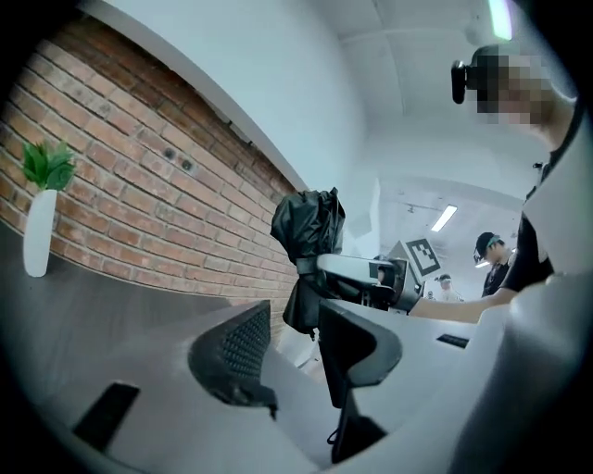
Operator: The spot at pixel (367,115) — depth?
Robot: 143.2 centimetres
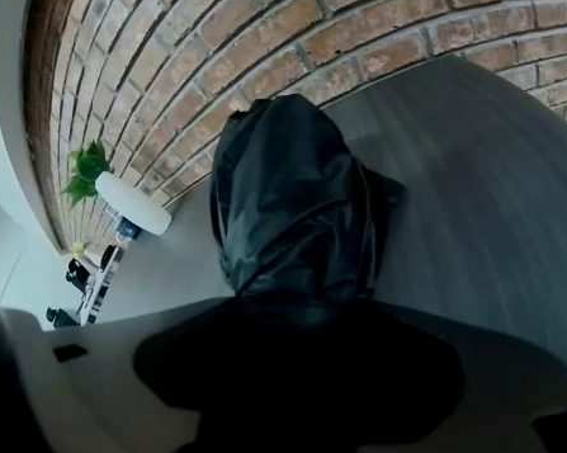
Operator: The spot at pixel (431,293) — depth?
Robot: 9.3 centimetres
